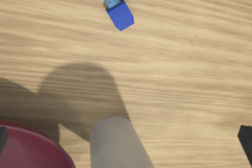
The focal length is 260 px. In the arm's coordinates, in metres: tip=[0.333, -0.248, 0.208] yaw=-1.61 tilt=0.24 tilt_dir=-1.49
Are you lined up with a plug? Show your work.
Plug: at (118, 11)
Where the gripper would land: (83, 6)
Offset right in the image: about 0.028 m
Offset up in the image: about -0.003 m
Image right, in the arm's axes = (cos(yaw), sin(yaw)) = (cos(-1.61), sin(-1.61)) = (-0.039, -0.999)
Image up, in the arm's axes = (-sin(yaw), cos(yaw)) = (0.999, -0.039)
Move = offset right * image right + offset up * image up = 0.028 * (-0.039, -0.999) + (-0.003) * (0.999, -0.039) = (-0.004, -0.028) m
New position = tip + move = (0.333, -0.248) + (-0.004, -0.028) = (0.329, -0.276) m
Length of the move = sqrt((-0.004)^2 + (-0.028)^2) = 0.028 m
Lined up (within 0.02 m)? 0.028 >= 0.02, so no
